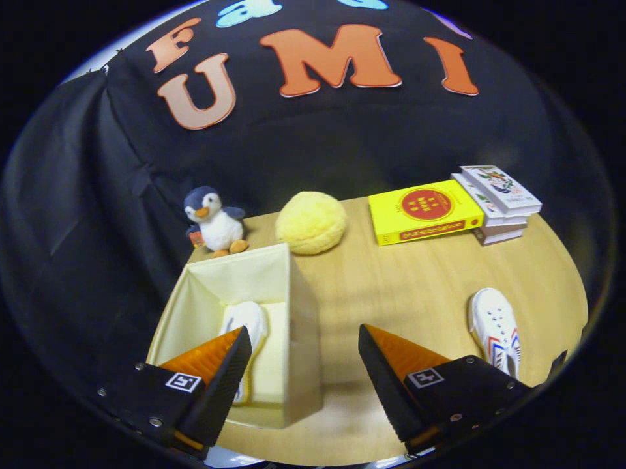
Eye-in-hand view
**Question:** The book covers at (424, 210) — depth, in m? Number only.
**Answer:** 0.455

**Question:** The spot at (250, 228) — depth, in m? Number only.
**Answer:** 0.701

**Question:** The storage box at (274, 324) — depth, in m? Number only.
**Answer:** 0.363

